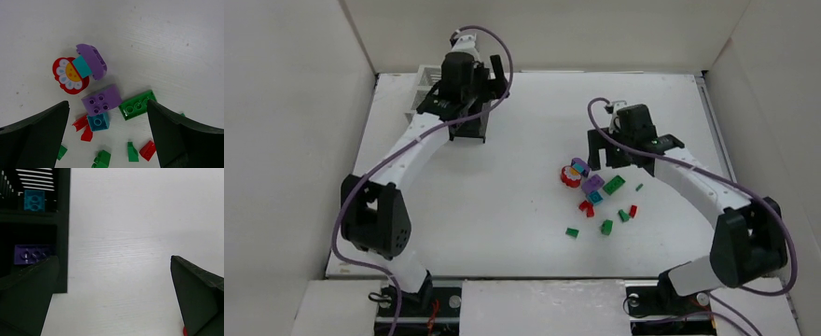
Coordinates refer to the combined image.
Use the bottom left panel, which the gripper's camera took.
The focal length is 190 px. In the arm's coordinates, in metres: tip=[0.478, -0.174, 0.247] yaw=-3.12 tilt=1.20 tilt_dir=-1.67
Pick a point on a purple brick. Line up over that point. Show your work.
Purple brick: pixel (32, 253)
Spot straight below the gripper: (83, 281)
Error right in the image ≈ -0.088 m
Error up in the image ≈ 0.039 m
Image right, in the arm's axes = (cos(yaw), sin(yaw)) = (cos(-3.12), sin(-3.12)) = (-1.000, -0.022)
Image up, in the arm's axes = (-sin(yaw), cos(yaw)) = (0.022, -1.000)
Move = error right * image right + error up * image up = -0.088 * (-1.000, -0.022) + 0.039 * (0.022, -1.000) = (0.089, -0.037) m
Target = tip + move = (0.478, -0.174) + (0.089, -0.037) = (0.567, -0.211) m
Length of the move = sqrt(0.089^2 + (-0.037)^2) = 0.096 m
Already lined up (within 0.02 m)? 0.096 >= 0.02, so no
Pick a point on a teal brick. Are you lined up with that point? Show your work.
Teal brick: pixel (34, 200)
Spot straight below the gripper: (83, 281)
Error right in the image ≈ -0.095 m
Error up in the image ≈ 0.130 m
Image right, in the arm's axes = (cos(yaw), sin(yaw)) = (cos(-3.12), sin(-3.12)) = (-1.000, -0.022)
Image up, in the arm's axes = (-sin(yaw), cos(yaw)) = (0.022, -1.000)
Move = error right * image right + error up * image up = -0.095 * (-1.000, -0.022) + 0.130 * (0.022, -1.000) = (0.098, -0.128) m
Target = tip + move = (0.478, -0.174) + (0.098, -0.128) = (0.576, -0.302) m
Length of the move = sqrt(0.098^2 + (-0.128)^2) = 0.161 m
Lined up (within 0.02 m)? 0.161 >= 0.02, so no
